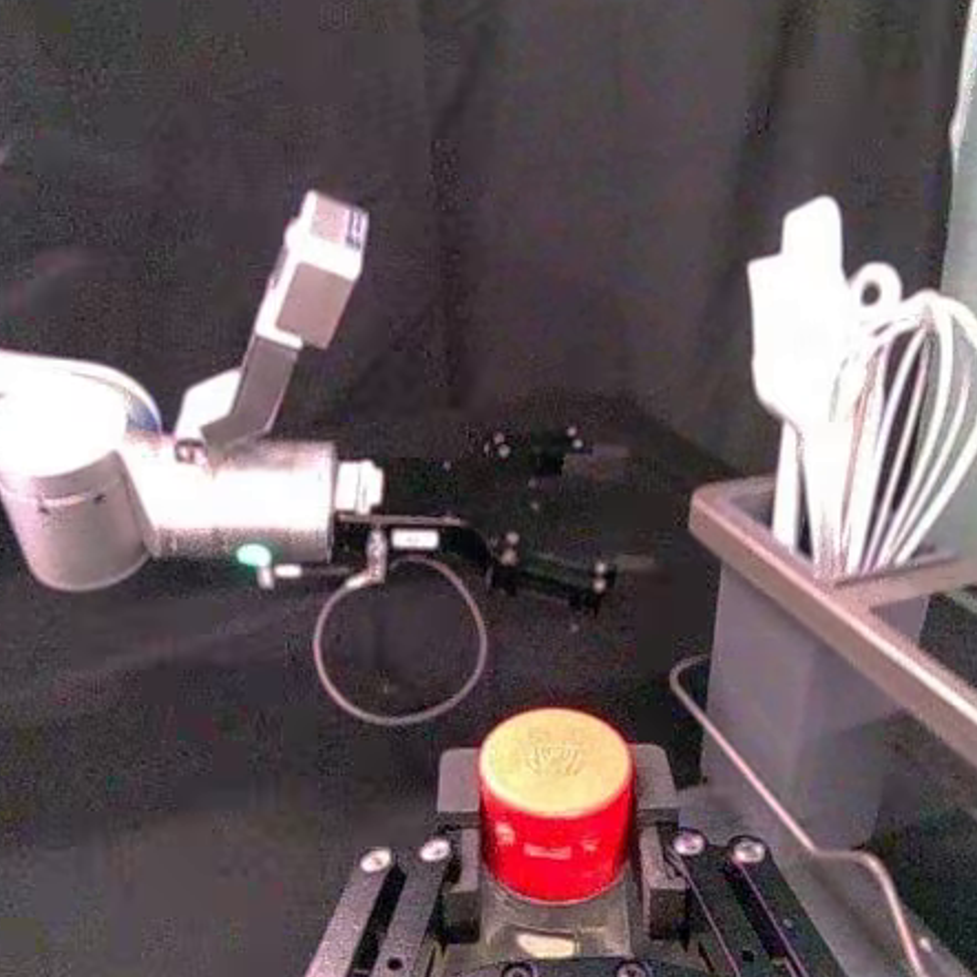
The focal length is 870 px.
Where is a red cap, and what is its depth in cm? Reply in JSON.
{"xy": [555, 805], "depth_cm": 13.4}
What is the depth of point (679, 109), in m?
0.798
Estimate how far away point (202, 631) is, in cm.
51.4
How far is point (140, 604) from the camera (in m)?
0.541
